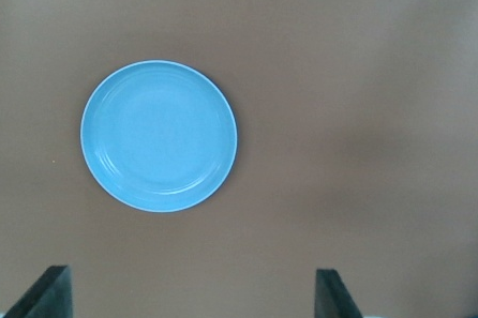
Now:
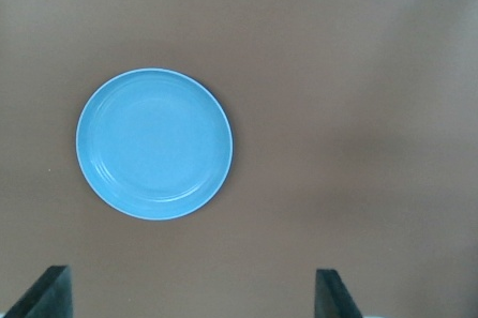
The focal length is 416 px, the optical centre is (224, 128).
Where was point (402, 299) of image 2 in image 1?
[403, 294]
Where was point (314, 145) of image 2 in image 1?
[318, 139]
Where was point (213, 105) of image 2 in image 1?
[218, 98]
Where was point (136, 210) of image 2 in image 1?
[140, 202]
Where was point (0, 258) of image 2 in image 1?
[3, 249]
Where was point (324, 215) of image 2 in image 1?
[327, 210]
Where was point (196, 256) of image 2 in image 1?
[199, 249]
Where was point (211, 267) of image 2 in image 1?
[214, 259]
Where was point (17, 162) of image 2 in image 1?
[21, 152]
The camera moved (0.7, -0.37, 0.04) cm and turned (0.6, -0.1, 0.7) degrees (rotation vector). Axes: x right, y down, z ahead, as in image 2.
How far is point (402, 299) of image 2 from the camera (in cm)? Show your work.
In image 1: (403, 294)
Lens distortion: small
Without the rotation = (403, 294) rotated by (-0.6, 0.1, -0.7) degrees = (407, 297)
Shift in x = 407 - 402 = 5 px, too small to triangulate
Estimated depth: about 59.2 cm
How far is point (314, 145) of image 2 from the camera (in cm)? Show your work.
In image 1: (318, 139)
Lens distortion: small
Without the rotation = (318, 139) rotated by (-0.6, 0.1, -0.7) degrees = (319, 142)
Shift in x = 319 - 314 = 5 px, too small to triangulate
Estimated depth: about 54.7 cm
